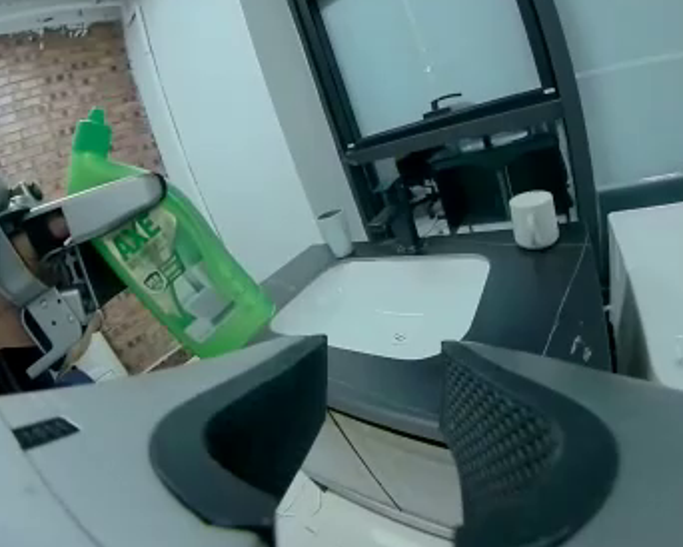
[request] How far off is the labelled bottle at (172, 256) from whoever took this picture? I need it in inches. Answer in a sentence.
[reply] The z-distance from the camera to the labelled bottle at (172, 256) is 9 in.
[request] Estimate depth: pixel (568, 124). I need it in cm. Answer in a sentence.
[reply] Measured from the camera, pixel (568, 124) is 70 cm away.
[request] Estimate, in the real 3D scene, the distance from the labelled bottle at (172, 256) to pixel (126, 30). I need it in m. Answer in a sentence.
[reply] The actual distance between the labelled bottle at (172, 256) and pixel (126, 30) is close to 2.42 m.
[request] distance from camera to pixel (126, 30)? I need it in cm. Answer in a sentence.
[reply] From where the picture was taken, pixel (126, 30) is about 145 cm away.
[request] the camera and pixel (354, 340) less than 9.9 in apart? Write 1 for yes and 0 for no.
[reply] 0
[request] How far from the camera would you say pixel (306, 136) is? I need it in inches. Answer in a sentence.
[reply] The camera is separated from pixel (306, 136) by 45 in.
